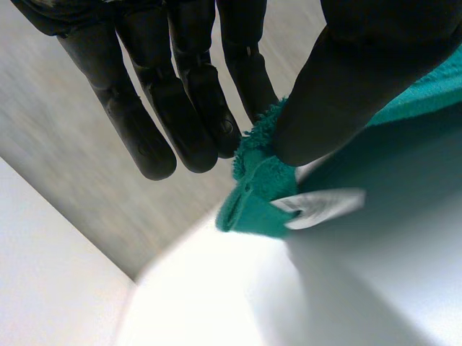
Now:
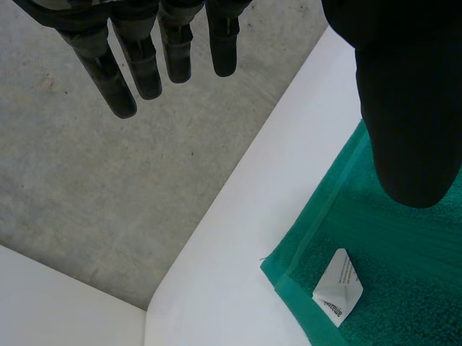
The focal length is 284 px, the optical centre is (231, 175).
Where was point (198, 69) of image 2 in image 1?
[275, 87]
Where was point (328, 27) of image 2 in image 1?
hidden
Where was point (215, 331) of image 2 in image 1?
out of view
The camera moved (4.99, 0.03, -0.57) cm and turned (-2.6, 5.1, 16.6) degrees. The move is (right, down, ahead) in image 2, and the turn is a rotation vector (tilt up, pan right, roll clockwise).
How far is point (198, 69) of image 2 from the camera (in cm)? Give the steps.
In image 1: (275, 87)
Lens distortion: small
Corrected for the turn = (275, 87) rotated by (2.6, -5.1, -16.6) degrees = (221, 68)
Shift in x = 221 - 198 = 23 px
Pixels from centre = 221 - 231 = -10 px
Depth = (focal length · move right - pixels from centre · move ahead) / shift = (284 · 4.99 - (-10) · (-0.57)) / 23 = (1417.16 - 5.7) / 23 = 1411.46 / 23 = 61.4 cm
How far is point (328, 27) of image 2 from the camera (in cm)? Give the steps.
In image 1: hidden, so can't triangulate
Estimated depth ≈ 66.6 cm
